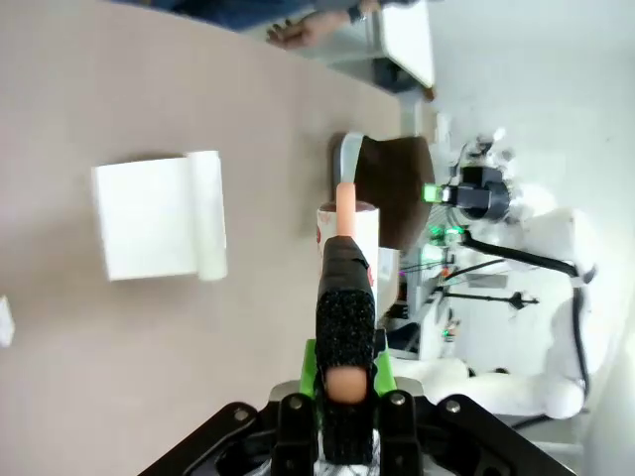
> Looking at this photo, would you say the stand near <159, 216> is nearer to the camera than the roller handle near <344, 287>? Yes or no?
no
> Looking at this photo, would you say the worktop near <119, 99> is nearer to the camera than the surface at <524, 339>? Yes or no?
yes
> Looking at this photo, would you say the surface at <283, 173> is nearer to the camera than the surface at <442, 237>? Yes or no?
yes
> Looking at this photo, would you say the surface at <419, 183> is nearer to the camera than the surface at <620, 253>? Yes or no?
yes
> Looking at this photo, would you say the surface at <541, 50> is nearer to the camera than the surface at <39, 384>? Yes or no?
no
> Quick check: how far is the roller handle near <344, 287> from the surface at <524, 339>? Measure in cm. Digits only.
383.4
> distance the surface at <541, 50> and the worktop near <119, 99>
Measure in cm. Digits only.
350.9
